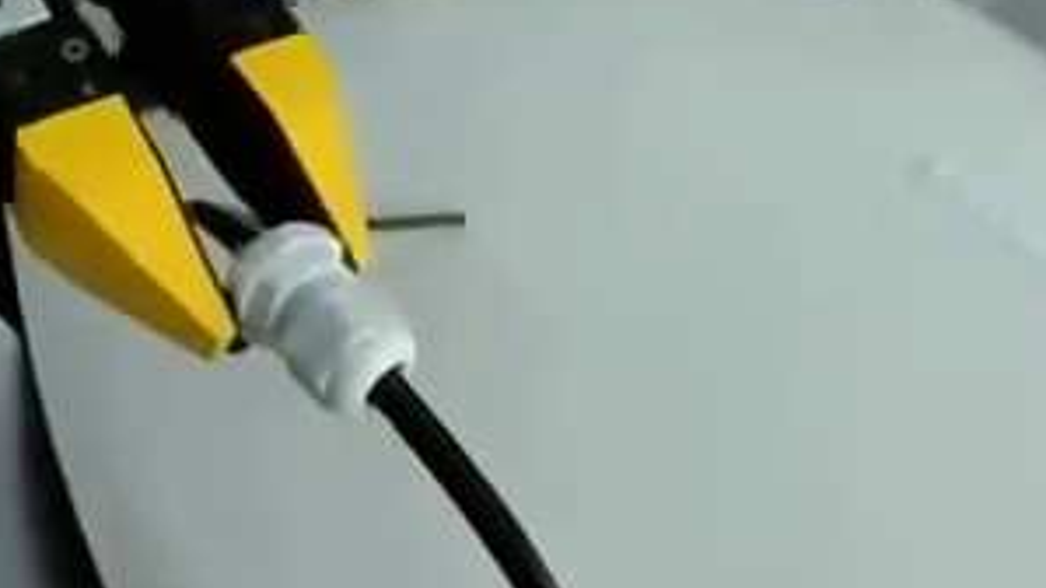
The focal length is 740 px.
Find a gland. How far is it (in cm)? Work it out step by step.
Location: (320, 316)
Endpoints: (276, 356), (358, 274)
Span in pixels = sqrt((358 - 276)**2 + (356 - 274)**2) = 116 px
Real span ~ 1.9 cm
Depth = focal length * real span / span in pixels = 740 * 1.9 / 116 = 12.1 cm
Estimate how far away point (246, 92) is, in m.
0.13
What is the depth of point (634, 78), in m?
0.56
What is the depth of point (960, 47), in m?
0.79
